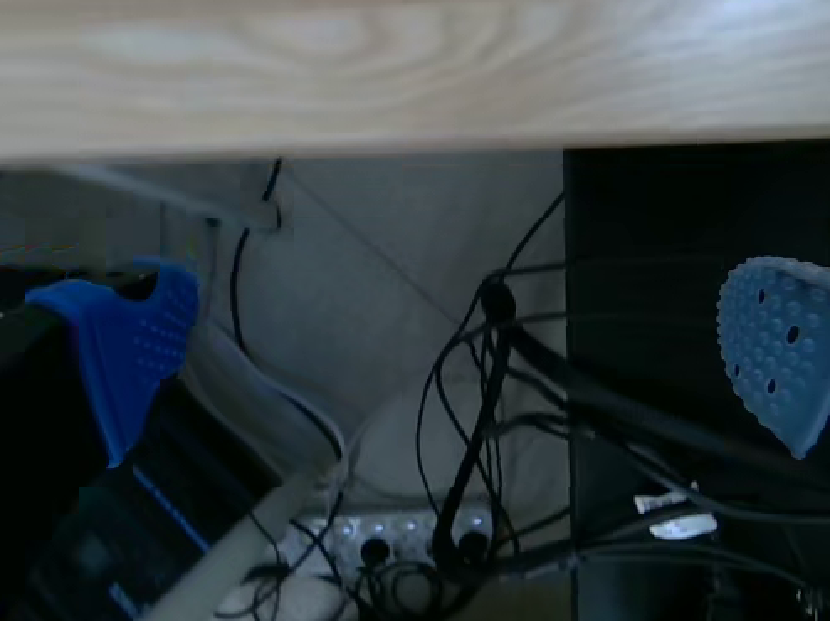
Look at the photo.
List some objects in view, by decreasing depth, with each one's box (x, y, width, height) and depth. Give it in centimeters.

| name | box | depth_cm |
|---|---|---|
| white cable | [203, 321, 148, 177] | 92.3 |
| white power strip | [279, 502, 215, 84] | 85.5 |
| black cable | [506, 366, 60, 44] | 41.7 |
| black cable | [576, 540, 237, 49] | 36.4 |
| black cable | [586, 502, 116, 42] | 36.3 |

